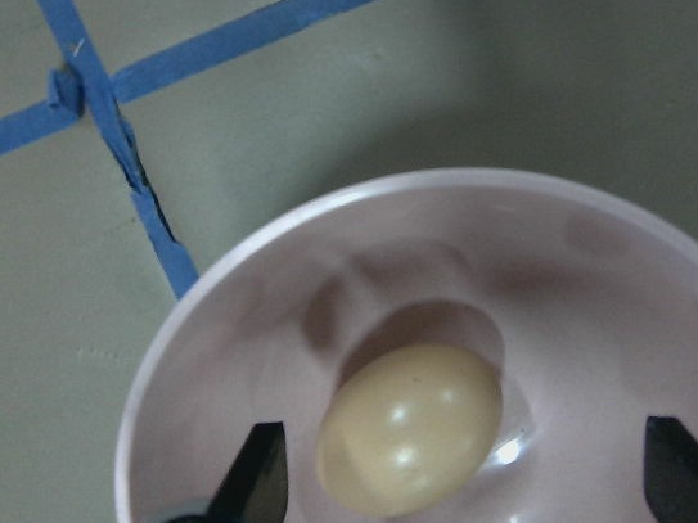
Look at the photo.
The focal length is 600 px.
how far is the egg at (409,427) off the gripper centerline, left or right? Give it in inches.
0.5 in to the left
